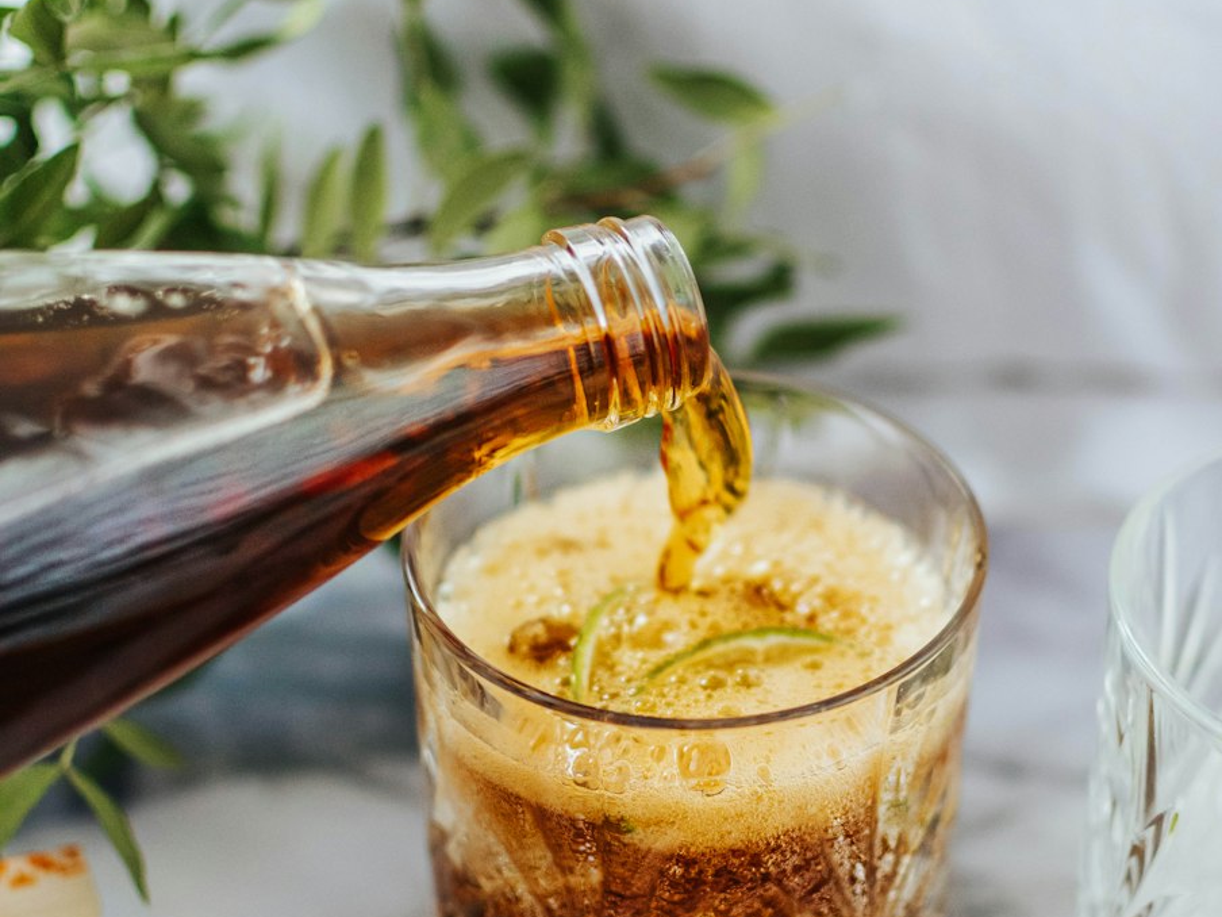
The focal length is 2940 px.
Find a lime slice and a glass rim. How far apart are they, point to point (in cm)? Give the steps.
Lime slice: pixel (731, 644), depth ~ 42.9 cm
Glass rim: pixel (760, 716), depth ~ 39.3 cm
Gap in the image plane ~ 1.0 cm
Depth gap = 42.9 - 39.3 = 3.6 cm
Total distance = sqrt(gap in the image plane**2 + depth gap**2) = sqrt(1.0**2 + 3.6**2) = 3.7 cm
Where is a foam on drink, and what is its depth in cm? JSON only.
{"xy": [723, 602], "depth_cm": 44.6}
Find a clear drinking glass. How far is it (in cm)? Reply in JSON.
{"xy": [698, 854], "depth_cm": 40.8}
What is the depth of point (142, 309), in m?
0.382
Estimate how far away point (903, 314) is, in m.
0.575
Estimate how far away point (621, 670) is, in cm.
42.6
